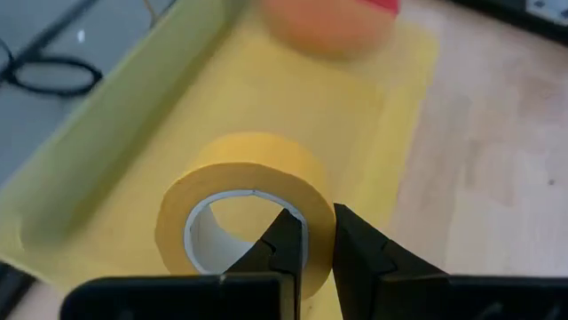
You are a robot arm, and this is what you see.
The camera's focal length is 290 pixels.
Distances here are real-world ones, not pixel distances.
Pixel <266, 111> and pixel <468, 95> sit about 7.8 in from each other.
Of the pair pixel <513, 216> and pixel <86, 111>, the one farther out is pixel <513, 216>.
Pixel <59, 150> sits 6.2 in from the camera.
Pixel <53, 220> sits 6.7 in from the camera.
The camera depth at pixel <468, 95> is 10.9 in.
